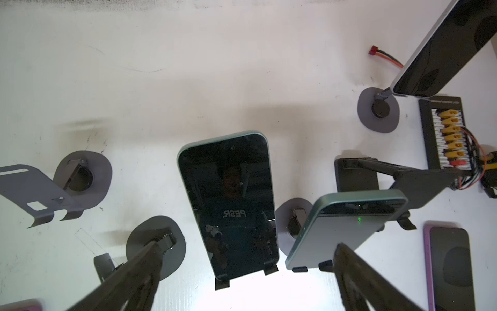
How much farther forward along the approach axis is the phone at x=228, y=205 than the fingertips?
6 cm.
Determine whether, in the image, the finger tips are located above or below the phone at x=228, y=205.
Below.
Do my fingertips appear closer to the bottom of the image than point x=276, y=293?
No.
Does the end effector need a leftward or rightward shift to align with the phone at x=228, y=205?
Left.
